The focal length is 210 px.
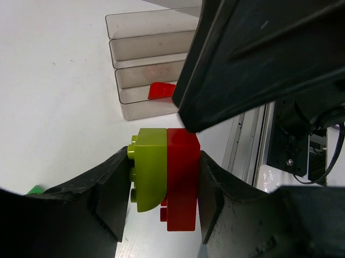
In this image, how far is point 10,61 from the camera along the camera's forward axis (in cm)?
44.6

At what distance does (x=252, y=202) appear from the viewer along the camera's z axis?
0.042m

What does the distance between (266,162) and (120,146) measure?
266 mm

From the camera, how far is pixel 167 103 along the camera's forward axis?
0.383 metres

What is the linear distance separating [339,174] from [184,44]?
1.365 feet

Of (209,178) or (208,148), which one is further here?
(208,148)

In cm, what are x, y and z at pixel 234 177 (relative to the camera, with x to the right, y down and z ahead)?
(2.8, 2.1, 9.5)

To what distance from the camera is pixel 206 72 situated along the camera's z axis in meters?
0.085

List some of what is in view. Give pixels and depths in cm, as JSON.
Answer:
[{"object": "tray", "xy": [141, 56], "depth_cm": 47.4}]

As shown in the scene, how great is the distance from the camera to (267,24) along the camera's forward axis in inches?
3.07

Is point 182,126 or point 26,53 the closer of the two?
point 182,126

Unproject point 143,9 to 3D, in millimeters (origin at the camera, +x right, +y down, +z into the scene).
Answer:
(-77, -327, 560)

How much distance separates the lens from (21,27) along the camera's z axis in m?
0.494

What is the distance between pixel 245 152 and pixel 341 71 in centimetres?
35.1

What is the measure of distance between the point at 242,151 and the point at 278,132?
79 millimetres

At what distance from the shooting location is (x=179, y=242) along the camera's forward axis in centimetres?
31.9

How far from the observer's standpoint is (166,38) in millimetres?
463
